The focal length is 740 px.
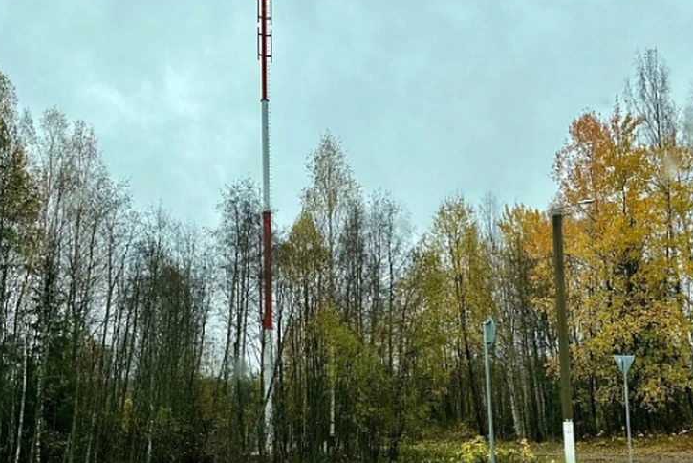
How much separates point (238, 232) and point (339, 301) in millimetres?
5027

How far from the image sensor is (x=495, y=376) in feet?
130

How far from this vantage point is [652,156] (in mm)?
28712

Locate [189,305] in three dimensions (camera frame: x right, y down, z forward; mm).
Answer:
(-6559, 3100, 30745)

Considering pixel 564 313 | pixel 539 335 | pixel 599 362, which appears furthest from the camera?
pixel 539 335

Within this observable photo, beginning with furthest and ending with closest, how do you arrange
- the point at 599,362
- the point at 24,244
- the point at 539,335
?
the point at 539,335
the point at 599,362
the point at 24,244

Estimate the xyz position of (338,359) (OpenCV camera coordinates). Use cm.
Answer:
(-27, 439, 2558)

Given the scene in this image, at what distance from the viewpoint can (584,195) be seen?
95.0 feet

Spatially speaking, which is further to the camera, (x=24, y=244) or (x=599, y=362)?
(x=599, y=362)

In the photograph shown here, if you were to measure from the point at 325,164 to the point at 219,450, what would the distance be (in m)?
13.4

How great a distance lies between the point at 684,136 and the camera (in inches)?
1183

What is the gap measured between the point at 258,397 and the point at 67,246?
8.89 meters

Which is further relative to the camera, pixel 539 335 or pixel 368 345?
pixel 539 335

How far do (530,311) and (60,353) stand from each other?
23.4m

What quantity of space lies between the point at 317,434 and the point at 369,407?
219 cm

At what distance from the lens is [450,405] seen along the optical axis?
42781 mm

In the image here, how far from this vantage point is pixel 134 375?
1152 inches

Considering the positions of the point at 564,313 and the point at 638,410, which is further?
the point at 638,410

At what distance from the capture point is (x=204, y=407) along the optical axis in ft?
88.6

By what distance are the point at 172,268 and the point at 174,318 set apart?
2.18 metres

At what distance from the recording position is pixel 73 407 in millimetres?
26713

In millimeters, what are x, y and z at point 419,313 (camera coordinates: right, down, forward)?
(2738, 3094, 28296)

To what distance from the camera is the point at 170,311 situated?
98.0ft
